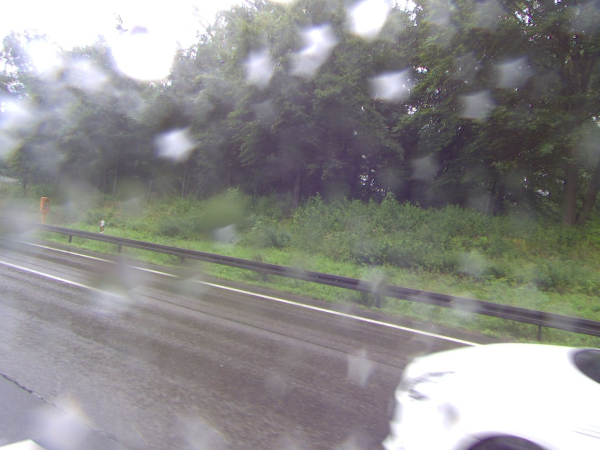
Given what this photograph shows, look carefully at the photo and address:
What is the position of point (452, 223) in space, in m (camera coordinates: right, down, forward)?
(5.94, -0.06, 16.69)

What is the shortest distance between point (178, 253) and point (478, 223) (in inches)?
451

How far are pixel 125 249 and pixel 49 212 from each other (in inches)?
366

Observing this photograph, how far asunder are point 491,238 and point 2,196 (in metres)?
35.5

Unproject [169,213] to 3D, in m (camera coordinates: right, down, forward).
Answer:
(-7.27, -0.60, 25.63)

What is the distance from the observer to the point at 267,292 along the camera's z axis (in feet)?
43.2

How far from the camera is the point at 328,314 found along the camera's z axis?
985 centimetres

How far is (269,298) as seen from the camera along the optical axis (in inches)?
450

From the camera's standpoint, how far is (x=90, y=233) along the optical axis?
2014 centimetres

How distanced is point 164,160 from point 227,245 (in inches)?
605

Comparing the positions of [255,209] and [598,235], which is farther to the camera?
[255,209]

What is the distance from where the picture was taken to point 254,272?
47.8 feet

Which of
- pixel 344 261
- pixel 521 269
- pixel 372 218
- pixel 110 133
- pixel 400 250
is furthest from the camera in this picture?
pixel 110 133

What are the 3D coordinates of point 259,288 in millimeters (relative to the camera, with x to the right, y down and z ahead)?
(-1165, 1826, 13137)

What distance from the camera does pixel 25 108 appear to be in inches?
1448

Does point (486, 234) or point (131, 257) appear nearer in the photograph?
point (486, 234)

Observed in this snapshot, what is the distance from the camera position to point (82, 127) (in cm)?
3082

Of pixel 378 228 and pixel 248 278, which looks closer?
pixel 248 278

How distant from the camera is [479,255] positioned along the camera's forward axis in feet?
45.9

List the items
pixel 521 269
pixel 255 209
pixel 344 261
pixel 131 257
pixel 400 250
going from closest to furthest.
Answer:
pixel 521 269, pixel 400 250, pixel 344 261, pixel 131 257, pixel 255 209

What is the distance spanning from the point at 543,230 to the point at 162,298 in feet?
41.8

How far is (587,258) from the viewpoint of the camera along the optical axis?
13.6m

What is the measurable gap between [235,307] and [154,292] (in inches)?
80.0
